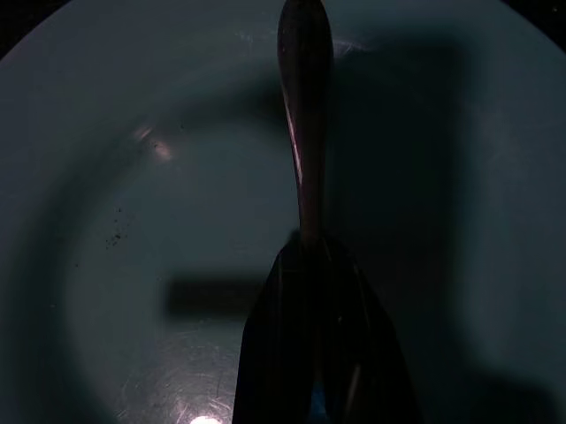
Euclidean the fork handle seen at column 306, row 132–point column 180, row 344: 7 cm
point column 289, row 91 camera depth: 8 cm
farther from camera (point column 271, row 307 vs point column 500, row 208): point column 500, row 208
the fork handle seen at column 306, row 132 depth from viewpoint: 8 cm
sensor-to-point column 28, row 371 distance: 10 cm
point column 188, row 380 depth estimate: 10 cm
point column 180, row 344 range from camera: 10 cm
